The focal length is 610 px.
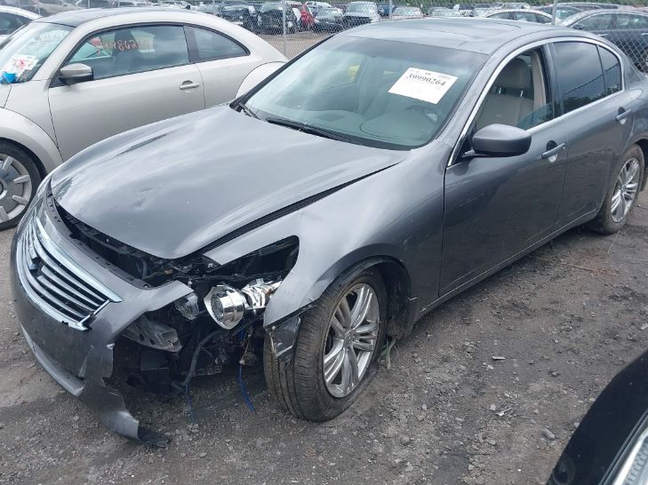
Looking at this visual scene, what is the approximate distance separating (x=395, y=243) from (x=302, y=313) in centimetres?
61

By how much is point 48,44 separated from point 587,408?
5179mm

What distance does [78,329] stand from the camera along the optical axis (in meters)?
2.46

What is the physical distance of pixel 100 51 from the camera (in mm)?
5475

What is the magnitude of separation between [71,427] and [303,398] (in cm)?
111

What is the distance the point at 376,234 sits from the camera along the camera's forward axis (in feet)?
8.98

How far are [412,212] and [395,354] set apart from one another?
904 mm

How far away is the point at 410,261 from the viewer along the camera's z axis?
296 cm

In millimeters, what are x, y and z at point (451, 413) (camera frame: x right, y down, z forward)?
(620, 834, 2950)

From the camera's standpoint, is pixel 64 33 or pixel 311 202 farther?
pixel 64 33

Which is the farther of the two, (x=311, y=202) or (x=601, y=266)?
(x=601, y=266)

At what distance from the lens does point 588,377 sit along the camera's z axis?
3242 mm

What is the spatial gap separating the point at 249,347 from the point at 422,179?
1.17 m

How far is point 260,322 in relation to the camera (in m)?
2.70

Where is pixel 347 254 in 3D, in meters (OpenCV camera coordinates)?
(0.10, 0.05, 2.61)

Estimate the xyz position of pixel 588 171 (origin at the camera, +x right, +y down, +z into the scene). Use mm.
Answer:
(1829, -490, 4160)

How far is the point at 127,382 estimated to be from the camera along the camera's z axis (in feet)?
8.96

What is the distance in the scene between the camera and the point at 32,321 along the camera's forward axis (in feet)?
8.88

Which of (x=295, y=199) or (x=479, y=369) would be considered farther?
(x=479, y=369)

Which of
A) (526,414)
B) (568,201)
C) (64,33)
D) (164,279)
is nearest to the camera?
(164,279)

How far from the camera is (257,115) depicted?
378 centimetres

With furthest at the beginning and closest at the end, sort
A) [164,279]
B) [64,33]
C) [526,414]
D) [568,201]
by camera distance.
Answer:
[64,33] > [568,201] > [526,414] > [164,279]

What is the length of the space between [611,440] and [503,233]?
6.89ft
